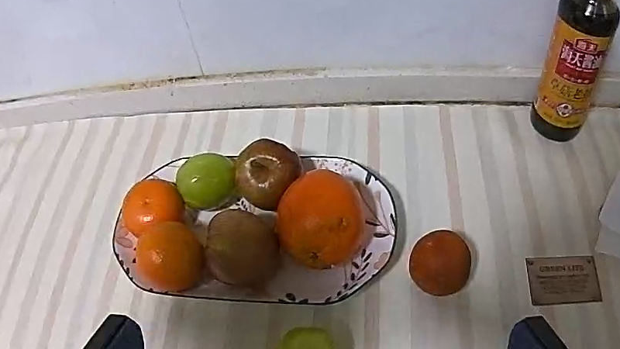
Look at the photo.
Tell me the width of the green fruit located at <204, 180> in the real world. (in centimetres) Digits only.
6
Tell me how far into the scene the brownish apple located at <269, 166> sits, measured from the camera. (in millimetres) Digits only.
427
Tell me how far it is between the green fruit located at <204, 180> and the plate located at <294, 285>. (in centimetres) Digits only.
13
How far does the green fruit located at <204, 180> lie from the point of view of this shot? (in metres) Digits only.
0.44
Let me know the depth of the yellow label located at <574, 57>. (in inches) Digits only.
16
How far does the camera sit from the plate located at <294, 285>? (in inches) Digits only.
16
